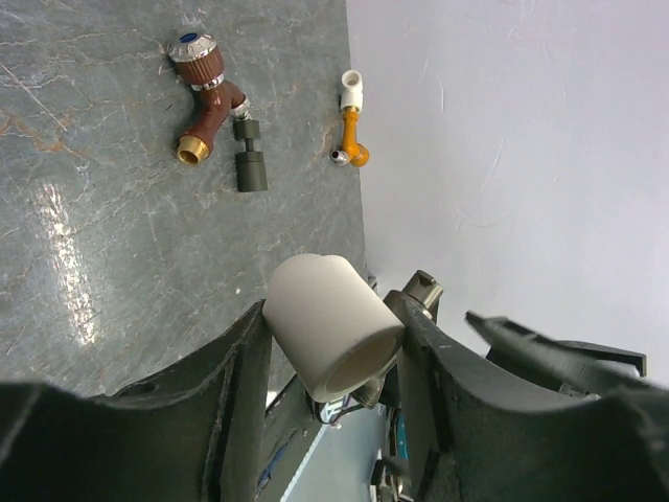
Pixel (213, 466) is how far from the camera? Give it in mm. 70 mm.
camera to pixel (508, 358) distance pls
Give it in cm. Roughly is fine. 24 cm.
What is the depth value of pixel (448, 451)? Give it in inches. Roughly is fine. 3 in.
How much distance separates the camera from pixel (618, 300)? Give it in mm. 776 mm.
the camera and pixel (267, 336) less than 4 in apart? No.
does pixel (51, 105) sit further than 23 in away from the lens No.
